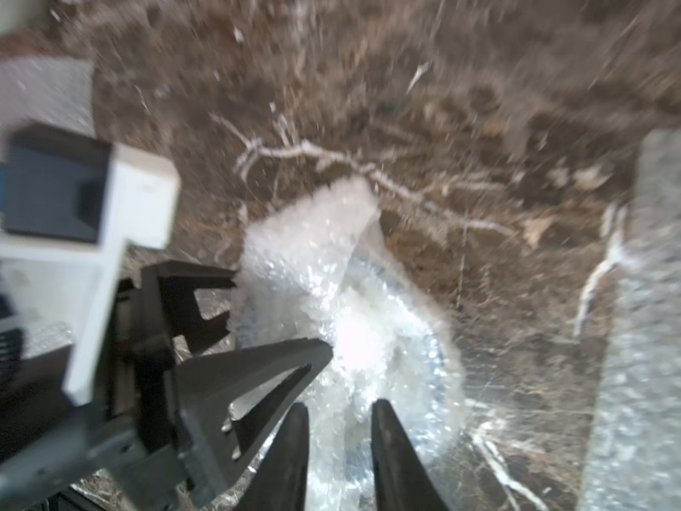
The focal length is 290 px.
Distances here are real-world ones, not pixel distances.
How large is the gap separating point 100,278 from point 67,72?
290 millimetres

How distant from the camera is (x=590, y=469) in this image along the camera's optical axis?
0.17 meters

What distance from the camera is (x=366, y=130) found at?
189 mm

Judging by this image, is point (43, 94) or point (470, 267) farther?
point (43, 94)

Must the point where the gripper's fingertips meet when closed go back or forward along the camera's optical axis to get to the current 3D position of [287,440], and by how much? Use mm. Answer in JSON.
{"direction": "back", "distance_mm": 21}

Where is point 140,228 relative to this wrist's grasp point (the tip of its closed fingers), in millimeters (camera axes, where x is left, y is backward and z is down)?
(72, -8, -60)

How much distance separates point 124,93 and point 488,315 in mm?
335

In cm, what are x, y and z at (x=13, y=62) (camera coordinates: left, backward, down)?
(33.2, -28.8, -18.2)

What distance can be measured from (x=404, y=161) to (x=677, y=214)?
13.9cm

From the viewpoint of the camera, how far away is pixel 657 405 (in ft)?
0.51

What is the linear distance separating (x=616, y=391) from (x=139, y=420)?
0.776 feet

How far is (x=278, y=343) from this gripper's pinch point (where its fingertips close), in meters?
0.06

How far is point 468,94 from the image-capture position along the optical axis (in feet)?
0.55

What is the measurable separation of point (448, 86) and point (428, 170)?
0.152ft

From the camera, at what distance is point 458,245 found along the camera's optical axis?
17.9cm

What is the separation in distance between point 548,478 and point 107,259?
25.9 cm

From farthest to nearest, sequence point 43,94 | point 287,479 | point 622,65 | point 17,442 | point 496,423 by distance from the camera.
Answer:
1. point 43,94
2. point 496,423
3. point 622,65
4. point 17,442
5. point 287,479

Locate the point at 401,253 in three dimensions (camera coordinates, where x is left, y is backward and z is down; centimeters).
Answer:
(-4.1, -19.1, -0.1)

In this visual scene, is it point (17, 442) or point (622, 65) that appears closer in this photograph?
point (17, 442)

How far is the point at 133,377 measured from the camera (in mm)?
120

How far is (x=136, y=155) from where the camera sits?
9.9cm

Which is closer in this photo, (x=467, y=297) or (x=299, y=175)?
(x=467, y=297)

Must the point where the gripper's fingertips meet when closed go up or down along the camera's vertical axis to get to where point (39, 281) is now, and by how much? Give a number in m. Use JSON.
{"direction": "up", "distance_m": 0.042}

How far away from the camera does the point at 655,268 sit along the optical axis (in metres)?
0.15

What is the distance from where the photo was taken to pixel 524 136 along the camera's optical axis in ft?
0.53

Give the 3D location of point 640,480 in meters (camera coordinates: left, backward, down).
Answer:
(-0.168, -0.161, 0.118)

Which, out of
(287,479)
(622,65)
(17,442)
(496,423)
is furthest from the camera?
(496,423)
